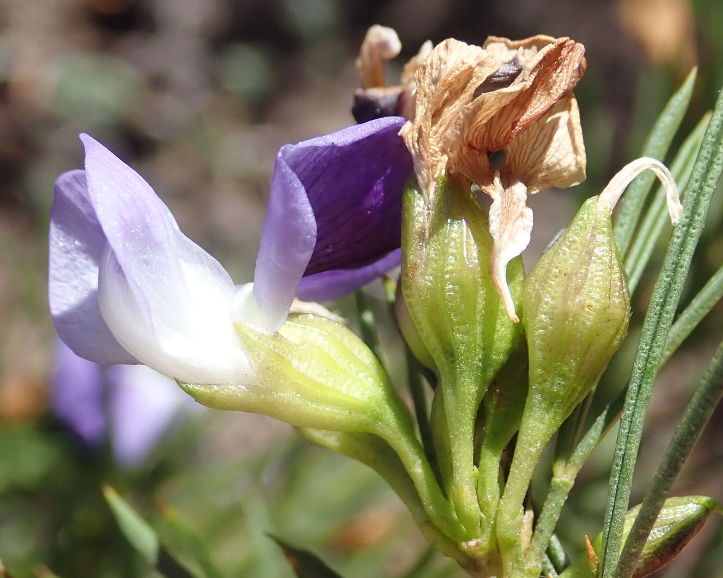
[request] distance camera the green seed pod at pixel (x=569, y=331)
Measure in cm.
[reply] 4
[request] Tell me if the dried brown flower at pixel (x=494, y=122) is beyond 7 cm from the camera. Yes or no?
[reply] no
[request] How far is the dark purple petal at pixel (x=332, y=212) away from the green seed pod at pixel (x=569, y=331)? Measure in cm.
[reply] 1
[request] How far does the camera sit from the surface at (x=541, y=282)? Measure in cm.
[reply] 4
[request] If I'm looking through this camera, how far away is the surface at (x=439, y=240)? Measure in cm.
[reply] 4
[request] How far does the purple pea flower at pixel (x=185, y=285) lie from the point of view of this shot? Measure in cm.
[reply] 4
